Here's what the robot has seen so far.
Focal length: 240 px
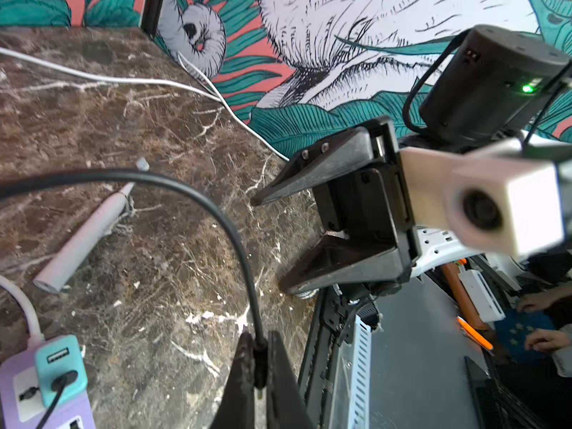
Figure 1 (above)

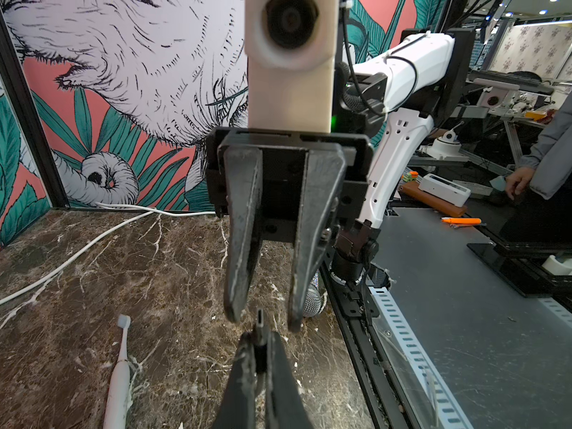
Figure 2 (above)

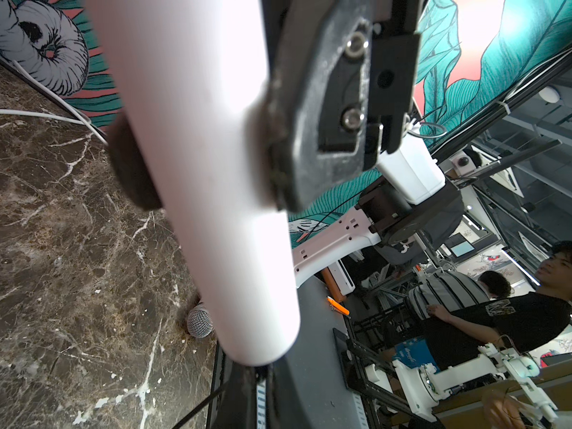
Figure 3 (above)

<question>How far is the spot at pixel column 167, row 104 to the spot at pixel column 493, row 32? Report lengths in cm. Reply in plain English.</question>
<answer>It's about 78.9 cm.</answer>
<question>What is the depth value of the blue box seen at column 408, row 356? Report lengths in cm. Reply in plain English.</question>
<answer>Somewhere near 105.5 cm.</answer>
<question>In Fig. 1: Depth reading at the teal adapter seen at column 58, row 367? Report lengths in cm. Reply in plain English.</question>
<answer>Somewhere near 16.3 cm.</answer>
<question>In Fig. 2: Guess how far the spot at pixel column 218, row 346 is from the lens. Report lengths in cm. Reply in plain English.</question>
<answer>Roughly 39.2 cm from the viewpoint.</answer>
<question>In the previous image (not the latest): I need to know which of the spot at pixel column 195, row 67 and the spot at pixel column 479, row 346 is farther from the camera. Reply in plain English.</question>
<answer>That's the spot at pixel column 195, row 67.</answer>
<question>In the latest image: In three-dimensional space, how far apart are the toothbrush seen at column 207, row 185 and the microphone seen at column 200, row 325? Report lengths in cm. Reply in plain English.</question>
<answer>Around 44.8 cm.</answer>
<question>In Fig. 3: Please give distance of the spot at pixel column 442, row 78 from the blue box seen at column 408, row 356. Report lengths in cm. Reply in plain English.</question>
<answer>Roughly 96.7 cm in a straight line.</answer>
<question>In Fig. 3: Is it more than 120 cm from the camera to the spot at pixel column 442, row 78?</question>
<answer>No</answer>
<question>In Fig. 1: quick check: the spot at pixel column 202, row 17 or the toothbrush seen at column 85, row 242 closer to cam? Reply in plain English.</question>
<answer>That would be the toothbrush seen at column 85, row 242.</answer>
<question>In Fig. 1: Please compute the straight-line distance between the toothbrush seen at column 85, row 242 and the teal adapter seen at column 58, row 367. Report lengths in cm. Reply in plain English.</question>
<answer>Best guess: 14.0 cm.</answer>
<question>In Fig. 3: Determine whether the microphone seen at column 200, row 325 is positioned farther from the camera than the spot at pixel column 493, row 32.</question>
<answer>No</answer>
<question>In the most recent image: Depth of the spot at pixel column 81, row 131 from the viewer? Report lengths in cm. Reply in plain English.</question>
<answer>About 48.8 cm from the camera.</answer>
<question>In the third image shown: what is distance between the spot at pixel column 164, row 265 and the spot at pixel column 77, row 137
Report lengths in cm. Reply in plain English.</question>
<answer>Looks like 32.3 cm.</answer>
